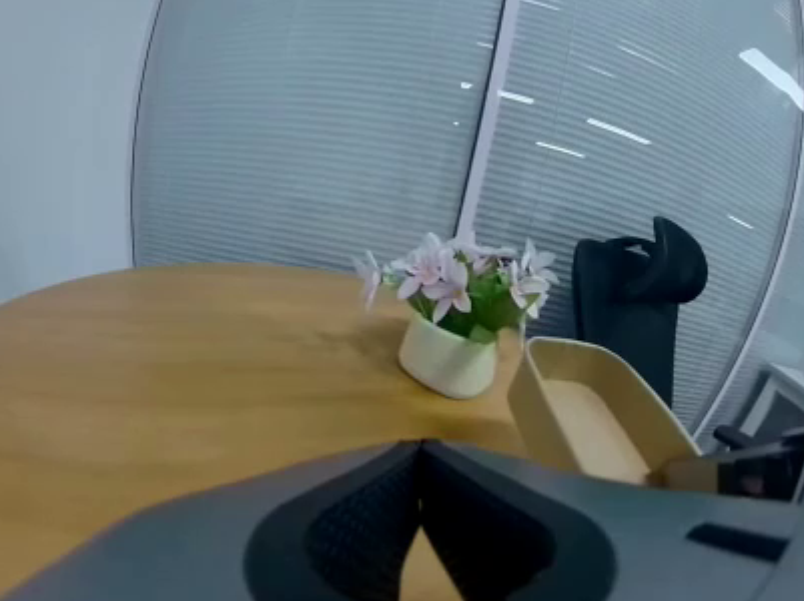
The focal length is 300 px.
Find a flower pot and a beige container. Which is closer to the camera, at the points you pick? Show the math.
Flower pot: pixel (442, 361), depth: about 33.6 cm
Beige container: pixel (584, 411), depth: about 22.8 cm
Compare the depths: 22.8 < 33.6
Closer: beige container
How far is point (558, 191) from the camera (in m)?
0.66
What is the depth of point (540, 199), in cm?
67.3
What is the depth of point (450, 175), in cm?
67.4
